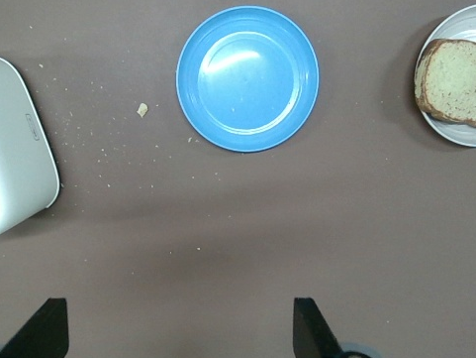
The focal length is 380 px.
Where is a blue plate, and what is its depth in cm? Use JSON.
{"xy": [247, 72], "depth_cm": 54.2}
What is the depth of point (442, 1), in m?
0.538
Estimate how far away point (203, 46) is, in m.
0.531
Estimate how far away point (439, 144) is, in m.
0.567
